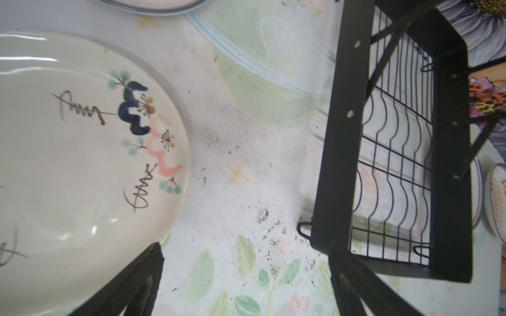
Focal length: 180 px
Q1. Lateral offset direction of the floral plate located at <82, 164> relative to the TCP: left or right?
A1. Left, I think.

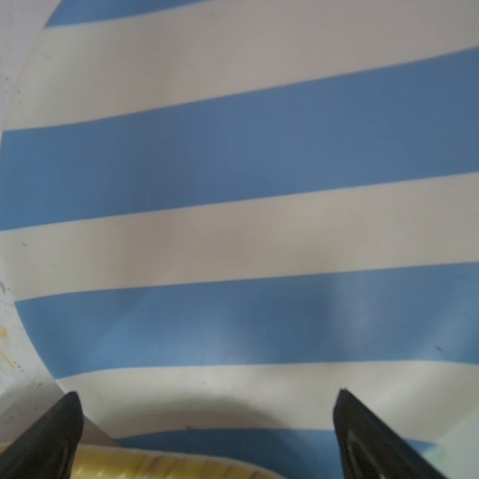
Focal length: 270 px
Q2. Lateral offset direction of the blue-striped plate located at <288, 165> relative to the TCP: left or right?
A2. Right, I think.

